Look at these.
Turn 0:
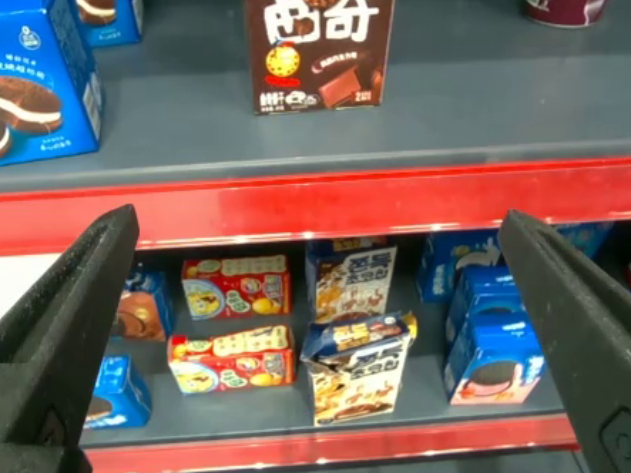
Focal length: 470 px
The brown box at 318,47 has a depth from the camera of 299 mm.
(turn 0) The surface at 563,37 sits 426 mm from the camera.
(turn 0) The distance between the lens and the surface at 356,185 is 285 mm.
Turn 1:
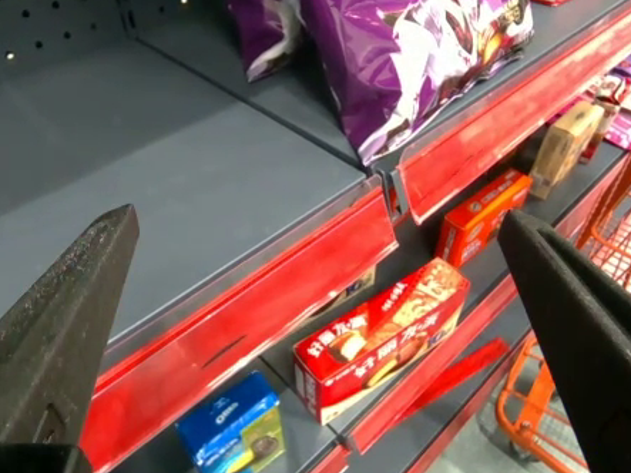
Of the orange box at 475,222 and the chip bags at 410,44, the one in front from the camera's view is the chip bags.
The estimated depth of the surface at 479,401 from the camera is 1056 mm.
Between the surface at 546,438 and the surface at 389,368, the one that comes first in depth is the surface at 389,368.
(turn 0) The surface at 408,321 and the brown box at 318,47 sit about 328 mm from each other.
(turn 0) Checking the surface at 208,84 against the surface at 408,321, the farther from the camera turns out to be the surface at 408,321.
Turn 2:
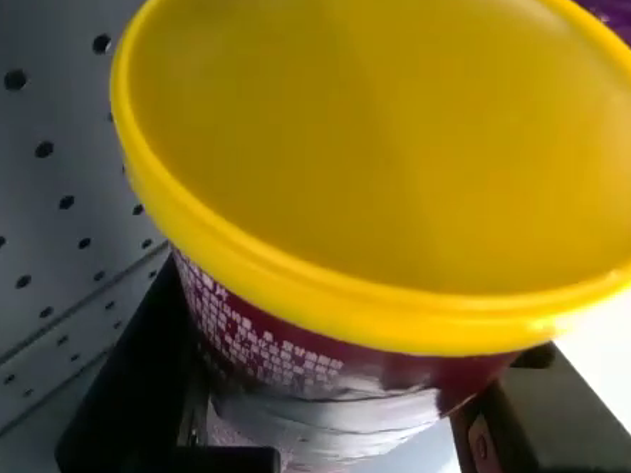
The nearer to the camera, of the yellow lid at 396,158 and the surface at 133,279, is the yellow lid at 396,158.
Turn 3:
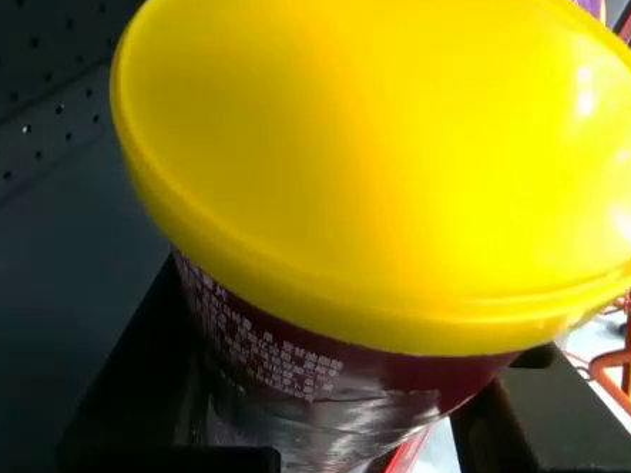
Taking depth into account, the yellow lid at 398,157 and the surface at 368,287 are 16 mm apart.
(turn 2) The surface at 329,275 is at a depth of 45 mm.
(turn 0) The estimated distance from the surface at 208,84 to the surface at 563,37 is 304 mm.
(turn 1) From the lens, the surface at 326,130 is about 310 mm away.
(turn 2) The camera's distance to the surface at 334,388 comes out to 63 mm.
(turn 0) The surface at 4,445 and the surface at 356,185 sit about 240 mm from each other.
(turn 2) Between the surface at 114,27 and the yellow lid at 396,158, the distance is 100 mm.
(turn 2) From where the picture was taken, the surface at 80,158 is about 142 mm away.
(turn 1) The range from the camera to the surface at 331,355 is 543 mm.
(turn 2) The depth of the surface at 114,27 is 121 mm.
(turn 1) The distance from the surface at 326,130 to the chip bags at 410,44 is 73 mm.
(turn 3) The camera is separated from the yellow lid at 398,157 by 53 mm.
